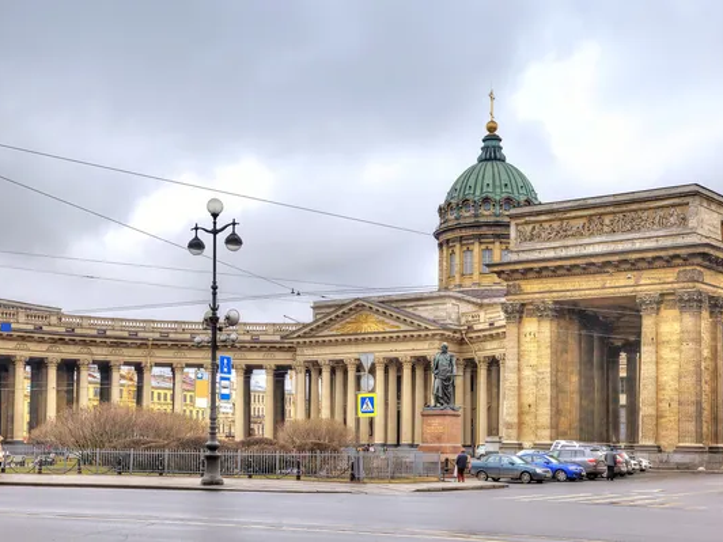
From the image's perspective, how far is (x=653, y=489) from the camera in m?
47.8

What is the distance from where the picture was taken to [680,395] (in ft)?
231

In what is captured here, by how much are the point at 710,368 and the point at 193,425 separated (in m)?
30.0

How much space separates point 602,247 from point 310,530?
5115 cm

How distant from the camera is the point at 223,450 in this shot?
201 ft

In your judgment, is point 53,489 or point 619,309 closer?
point 53,489

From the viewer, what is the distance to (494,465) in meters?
55.9

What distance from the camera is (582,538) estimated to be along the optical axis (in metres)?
24.4

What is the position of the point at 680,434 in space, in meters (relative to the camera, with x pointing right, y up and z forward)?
(17.83, -9.12, 70.01)

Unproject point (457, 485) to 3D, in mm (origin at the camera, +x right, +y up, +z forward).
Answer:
(3694, -8278, 48359)

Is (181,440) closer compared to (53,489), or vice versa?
(53,489)

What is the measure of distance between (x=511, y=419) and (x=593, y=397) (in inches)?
227

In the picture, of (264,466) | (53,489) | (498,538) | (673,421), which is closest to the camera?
(498,538)

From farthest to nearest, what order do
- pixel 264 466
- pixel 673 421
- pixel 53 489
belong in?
pixel 673 421, pixel 264 466, pixel 53 489

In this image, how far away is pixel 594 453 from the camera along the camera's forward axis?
200 feet

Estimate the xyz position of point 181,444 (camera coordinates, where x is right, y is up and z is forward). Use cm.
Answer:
(-903, -872, 6310)

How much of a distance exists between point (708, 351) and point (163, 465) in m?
32.7

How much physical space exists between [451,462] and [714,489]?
46.8 ft

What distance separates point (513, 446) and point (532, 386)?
3884 millimetres

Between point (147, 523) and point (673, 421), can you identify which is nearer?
point (147, 523)

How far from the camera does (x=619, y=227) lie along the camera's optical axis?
7379cm

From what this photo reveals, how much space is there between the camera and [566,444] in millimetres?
65419

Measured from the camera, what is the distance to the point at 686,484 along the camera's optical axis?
2058 inches
